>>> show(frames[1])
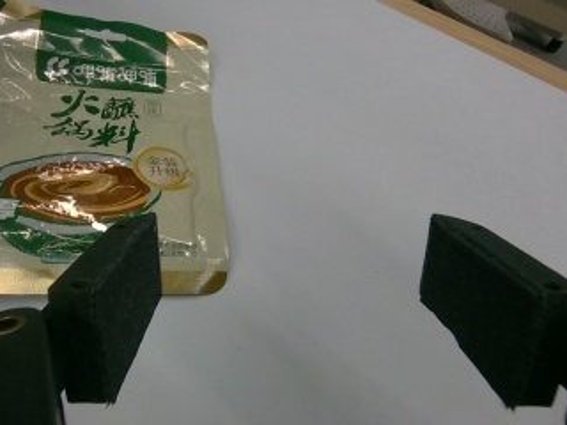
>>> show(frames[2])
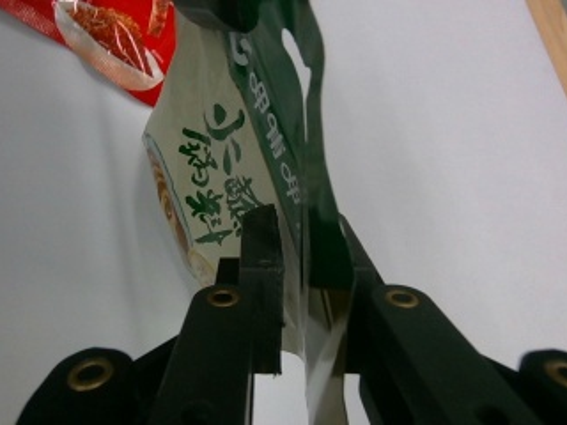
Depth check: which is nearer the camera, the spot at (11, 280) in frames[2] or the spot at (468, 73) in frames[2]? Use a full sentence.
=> Between the spot at (11, 280) in frames[2] and the spot at (468, 73) in frames[2], the one that comes first in depth is the spot at (11, 280) in frames[2].
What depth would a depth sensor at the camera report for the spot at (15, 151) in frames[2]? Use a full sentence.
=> Seen from the camera, the spot at (15, 151) in frames[2] lies at a depth of 203 millimetres.
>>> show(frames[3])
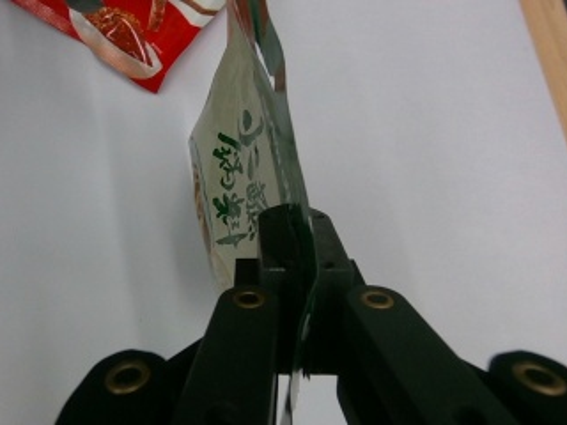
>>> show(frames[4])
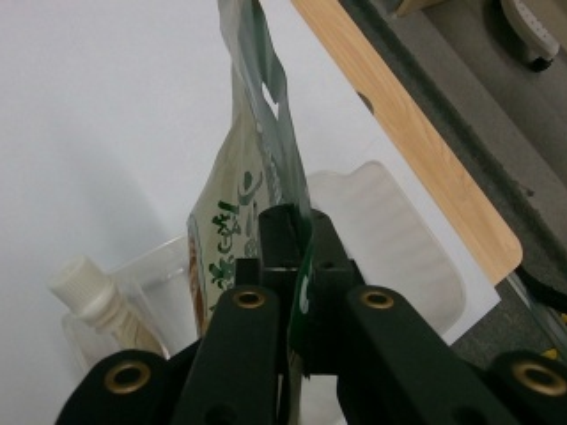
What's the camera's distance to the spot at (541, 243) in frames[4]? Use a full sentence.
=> The spot at (541, 243) in frames[4] sits 1290 millimetres from the camera.
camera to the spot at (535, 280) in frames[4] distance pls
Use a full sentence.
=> The depth of the spot at (535, 280) in frames[4] is 1189 millimetres.
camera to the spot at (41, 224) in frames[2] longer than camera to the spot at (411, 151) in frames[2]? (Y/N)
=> N.
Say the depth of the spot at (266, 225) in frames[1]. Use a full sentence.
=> The camera is separated from the spot at (266, 225) in frames[1] by 190 millimetres.
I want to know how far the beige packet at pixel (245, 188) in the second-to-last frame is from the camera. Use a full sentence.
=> Judging by eye, the beige packet at pixel (245, 188) in the second-to-last frame is 132 millimetres from the camera.
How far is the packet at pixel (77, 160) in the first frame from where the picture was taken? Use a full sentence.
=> The photo places the packet at pixel (77, 160) in the first frame at a depth of 171 millimetres.
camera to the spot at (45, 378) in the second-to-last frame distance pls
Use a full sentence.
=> The spot at (45, 378) in the second-to-last frame sits 224 millimetres from the camera.
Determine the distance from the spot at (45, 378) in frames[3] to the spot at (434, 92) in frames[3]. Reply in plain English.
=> Straight-line distance, the spot at (45, 378) in frames[3] to the spot at (434, 92) in frames[3]: 367 millimetres.
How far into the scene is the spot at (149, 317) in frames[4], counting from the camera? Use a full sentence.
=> The spot at (149, 317) in frames[4] appears at a camera distance of 284 millimetres.
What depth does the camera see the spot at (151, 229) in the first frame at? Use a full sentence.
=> Seen from the camera, the spot at (151, 229) in the first frame lies at a depth of 90 millimetres.
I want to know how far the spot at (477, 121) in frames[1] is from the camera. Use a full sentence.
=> The spot at (477, 121) in frames[1] sits 277 millimetres from the camera.
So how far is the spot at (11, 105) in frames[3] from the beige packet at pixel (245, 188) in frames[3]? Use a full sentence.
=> The beige packet at pixel (245, 188) in frames[3] lies at a distance from the spot at (11, 105) in frames[3] of about 218 millimetres.
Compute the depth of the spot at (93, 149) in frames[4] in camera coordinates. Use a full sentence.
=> In camera coordinates, the spot at (93, 149) in frames[4] has a depth of 318 millimetres.
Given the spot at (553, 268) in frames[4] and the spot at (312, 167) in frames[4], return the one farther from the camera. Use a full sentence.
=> Comparing the spot at (553, 268) in frames[4] with the spot at (312, 167) in frames[4], the object at greater depth is the spot at (553, 268) in frames[4].
